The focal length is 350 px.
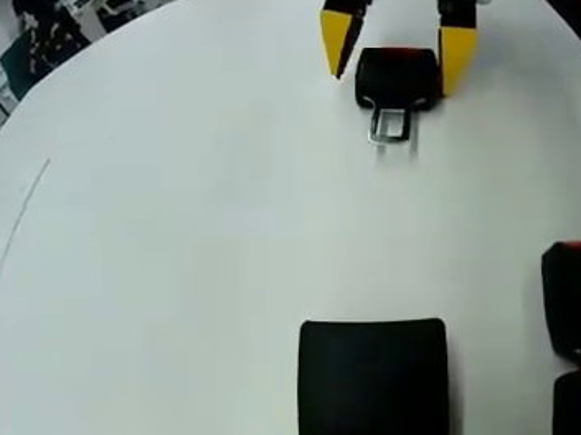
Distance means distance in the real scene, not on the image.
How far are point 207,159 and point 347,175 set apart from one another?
0.10m

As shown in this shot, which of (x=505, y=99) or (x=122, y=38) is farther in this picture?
(x=122, y=38)

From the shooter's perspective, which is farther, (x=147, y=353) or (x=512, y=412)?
(x=147, y=353)

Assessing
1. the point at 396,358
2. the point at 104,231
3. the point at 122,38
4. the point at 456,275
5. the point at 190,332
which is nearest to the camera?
the point at 396,358

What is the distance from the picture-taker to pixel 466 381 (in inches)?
4.32

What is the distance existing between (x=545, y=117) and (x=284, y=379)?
0.21 m

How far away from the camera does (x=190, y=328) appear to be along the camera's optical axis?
0.16 metres

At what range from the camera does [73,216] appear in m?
0.25

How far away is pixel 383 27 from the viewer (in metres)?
0.27

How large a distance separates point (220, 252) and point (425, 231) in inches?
4.02

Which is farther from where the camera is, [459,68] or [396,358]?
[459,68]

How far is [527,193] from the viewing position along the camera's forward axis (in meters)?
0.15

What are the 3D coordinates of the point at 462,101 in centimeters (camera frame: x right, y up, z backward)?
(10.3, 7.8, -19.3)

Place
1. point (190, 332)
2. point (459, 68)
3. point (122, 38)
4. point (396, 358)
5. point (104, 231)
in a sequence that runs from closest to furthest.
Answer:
point (396, 358)
point (190, 332)
point (459, 68)
point (104, 231)
point (122, 38)

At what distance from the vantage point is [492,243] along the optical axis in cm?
13.7

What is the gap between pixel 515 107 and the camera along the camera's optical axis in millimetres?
181

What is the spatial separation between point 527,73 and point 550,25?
123 mm

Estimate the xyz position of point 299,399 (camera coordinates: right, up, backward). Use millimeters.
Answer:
(1, -56, -99)

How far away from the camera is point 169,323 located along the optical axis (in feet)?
0.55

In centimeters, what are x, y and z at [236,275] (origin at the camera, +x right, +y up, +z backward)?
(-2.7, -2.8, -16.8)

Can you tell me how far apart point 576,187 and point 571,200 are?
0.036 feet

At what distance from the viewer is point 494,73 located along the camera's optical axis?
0.20m

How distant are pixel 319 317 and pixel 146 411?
0.10 meters
